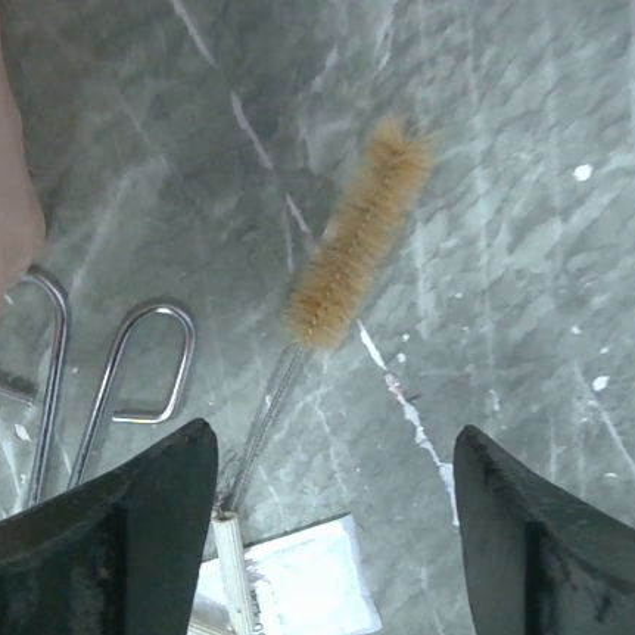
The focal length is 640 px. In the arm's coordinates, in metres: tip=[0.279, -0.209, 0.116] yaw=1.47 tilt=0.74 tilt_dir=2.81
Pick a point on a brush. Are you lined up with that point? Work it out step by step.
Brush: pixel (391, 177)
Going straight down, the gripper lands at: (290, 353)
Error right in the picture ≈ 0.041 m
Error up in the picture ≈ 0.070 m
Picture right, in the arm's axes = (cos(yaw), sin(yaw)) = (cos(1.47), sin(1.47)) = (0.101, 0.995)
Picture up, in the arm's axes = (-sin(yaw), cos(yaw)) = (-0.995, 0.101)
Move = error right × picture right + error up × picture up = 0.041 × (0.101, 0.995) + 0.070 × (-0.995, 0.101) = (-0.066, 0.048) m
New position = tip + move = (0.279, -0.209) + (-0.066, 0.048) = (0.213, -0.161) m
Distance to move = √((-0.066)² + 0.048²) = 0.082 m
Lined up (within 0.02 m)? 0.082 ≥ 0.02, so no
